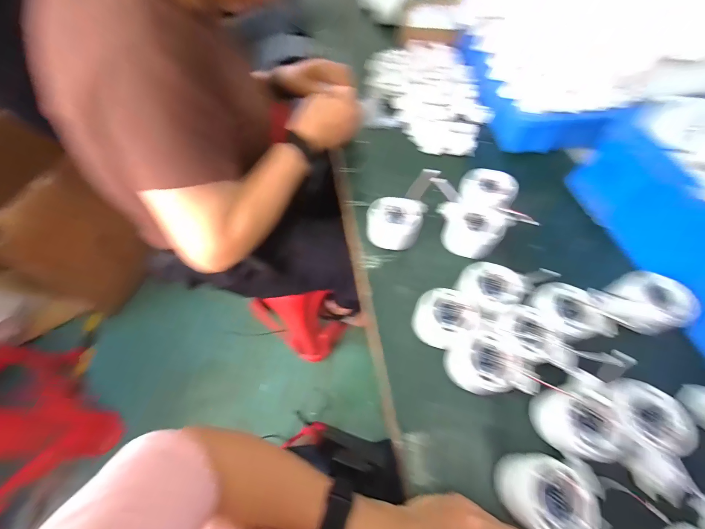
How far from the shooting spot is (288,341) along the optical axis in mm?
1026

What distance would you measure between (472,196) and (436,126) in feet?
0.644

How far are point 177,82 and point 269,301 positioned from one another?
760 mm

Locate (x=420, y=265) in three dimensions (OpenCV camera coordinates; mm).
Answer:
(98, 2, 433)

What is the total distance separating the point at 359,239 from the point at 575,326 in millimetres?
279

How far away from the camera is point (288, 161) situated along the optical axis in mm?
423

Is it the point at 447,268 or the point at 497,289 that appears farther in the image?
the point at 447,268

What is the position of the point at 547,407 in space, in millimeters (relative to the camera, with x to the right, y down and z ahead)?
(203, 149, 311)

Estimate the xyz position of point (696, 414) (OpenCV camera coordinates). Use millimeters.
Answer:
(371, 162, 322)

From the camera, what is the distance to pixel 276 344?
1028 millimetres

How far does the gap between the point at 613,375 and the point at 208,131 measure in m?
0.509

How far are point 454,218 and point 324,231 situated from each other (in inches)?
9.83

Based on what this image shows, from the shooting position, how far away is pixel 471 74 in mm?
604

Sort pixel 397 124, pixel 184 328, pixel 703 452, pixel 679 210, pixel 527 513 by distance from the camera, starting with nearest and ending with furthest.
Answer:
pixel 527 513 → pixel 703 452 → pixel 679 210 → pixel 397 124 → pixel 184 328

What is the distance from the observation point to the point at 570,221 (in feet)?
1.607

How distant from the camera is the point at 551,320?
1.080 feet

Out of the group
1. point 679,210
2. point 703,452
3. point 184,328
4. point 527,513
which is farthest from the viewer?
point 184,328

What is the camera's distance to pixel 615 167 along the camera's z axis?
1.339 feet

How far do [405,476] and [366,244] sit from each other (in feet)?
0.922

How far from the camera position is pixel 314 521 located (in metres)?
0.256

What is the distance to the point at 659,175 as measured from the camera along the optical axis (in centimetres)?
36.5

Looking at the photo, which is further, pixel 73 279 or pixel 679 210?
pixel 73 279
